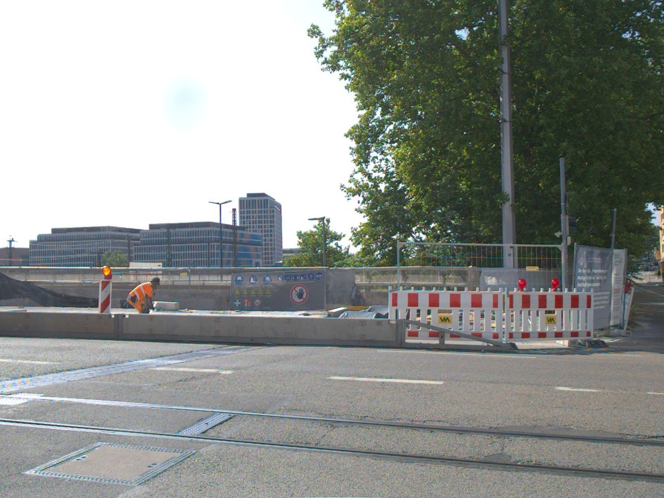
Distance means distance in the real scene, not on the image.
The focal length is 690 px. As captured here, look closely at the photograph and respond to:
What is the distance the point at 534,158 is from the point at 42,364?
65.3ft

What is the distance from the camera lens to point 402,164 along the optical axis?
79.3 ft

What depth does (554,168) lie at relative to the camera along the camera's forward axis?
70.2 ft

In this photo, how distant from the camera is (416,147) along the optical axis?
2264cm

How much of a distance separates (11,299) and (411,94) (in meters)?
16.9

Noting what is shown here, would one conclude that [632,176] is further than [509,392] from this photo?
Yes

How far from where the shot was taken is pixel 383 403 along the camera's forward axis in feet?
24.6

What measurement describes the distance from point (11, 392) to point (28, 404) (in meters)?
0.93

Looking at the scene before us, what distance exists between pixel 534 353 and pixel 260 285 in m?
13.1

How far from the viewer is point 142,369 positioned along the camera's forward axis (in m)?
9.81

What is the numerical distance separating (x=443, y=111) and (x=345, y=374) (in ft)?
47.9

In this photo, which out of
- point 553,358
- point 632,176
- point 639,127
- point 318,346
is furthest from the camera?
point 639,127

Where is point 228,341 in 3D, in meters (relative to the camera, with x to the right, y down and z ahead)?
(-2.11, 1.78, 13.90)

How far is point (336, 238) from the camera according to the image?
69378 mm

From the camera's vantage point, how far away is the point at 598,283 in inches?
592

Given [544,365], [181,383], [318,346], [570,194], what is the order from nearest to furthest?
[181,383], [544,365], [318,346], [570,194]

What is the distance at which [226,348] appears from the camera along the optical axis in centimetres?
1273

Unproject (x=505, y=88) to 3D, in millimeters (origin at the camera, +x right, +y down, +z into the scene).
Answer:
(5576, -4950, 22305)

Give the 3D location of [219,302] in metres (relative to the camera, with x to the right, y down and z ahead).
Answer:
(-3.97, 1.79, 24.12)

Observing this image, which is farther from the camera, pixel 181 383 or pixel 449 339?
pixel 449 339

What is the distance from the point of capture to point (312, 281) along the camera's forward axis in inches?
918

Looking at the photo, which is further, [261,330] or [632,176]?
[632,176]

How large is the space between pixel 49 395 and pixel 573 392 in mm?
6019
